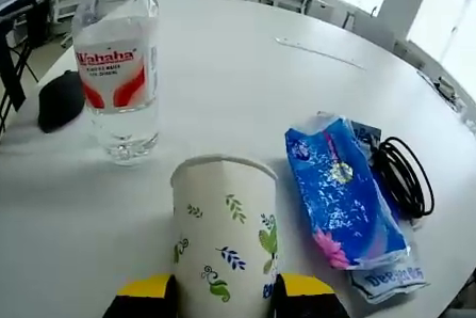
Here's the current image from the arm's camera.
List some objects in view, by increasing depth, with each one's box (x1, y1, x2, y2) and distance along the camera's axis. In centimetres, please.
- blue tissue packet: [285, 117, 409, 270]; 15.1 cm
- black computer mouse: [37, 70, 85, 133]; 18.2 cm
- coiled black cable: [371, 137, 434, 219]; 23.5 cm

